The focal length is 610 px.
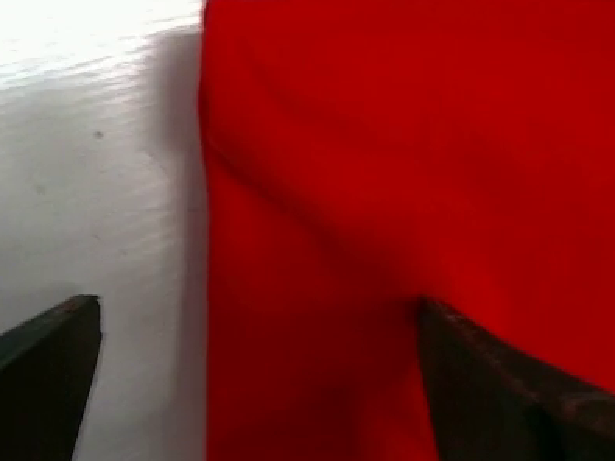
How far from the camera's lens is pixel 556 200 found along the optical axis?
7.37 inches

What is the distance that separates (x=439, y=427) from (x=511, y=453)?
0.04 m

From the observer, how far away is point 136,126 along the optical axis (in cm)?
16.1

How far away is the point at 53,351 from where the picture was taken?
0.392 ft

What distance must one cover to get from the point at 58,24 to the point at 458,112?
10.7 cm

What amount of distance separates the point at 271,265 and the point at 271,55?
0.182ft

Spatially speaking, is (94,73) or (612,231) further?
(612,231)

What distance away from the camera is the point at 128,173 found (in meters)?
0.16

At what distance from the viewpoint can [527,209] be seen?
18.5 centimetres

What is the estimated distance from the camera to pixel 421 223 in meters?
0.17

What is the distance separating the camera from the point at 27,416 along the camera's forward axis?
10.7 cm

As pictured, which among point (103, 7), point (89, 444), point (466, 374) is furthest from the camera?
point (89, 444)

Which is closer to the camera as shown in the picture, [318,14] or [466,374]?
[466,374]

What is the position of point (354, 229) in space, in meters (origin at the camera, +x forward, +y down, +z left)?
(0.170, 0.000, -0.013)

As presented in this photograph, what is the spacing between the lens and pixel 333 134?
0.539 feet

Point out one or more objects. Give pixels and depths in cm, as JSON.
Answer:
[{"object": "shirt", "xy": [461, 145], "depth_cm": 17.4}]

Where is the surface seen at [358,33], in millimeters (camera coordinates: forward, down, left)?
(163, -52, -13)

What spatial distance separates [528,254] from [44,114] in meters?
0.14
